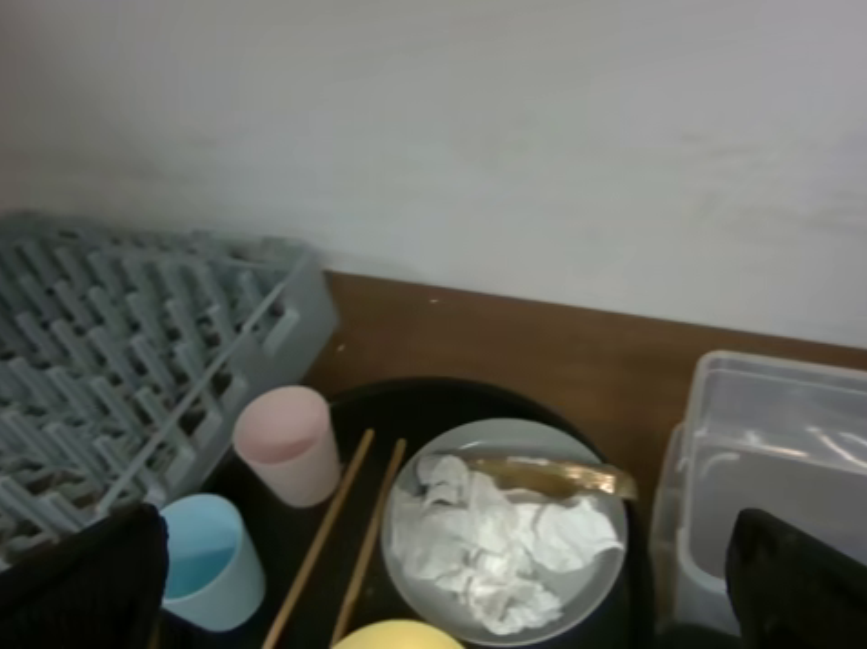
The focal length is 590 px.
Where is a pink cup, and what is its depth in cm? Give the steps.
Position in the image: (286, 440)
Edges: (273, 389), (297, 507)
Apparent size = sqrt((297 - 273)^2 + (507 - 389)^2) = 120 px
Actual size ≈ 10.0 cm
Distance = focal length * actual size / apparent size = 590 * 10.0 / 120 = 49.2 cm
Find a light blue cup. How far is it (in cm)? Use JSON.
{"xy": [213, 595], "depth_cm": 38.3}
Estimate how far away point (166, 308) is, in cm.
66.0
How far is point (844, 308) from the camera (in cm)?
54.5
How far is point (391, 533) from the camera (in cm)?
45.8
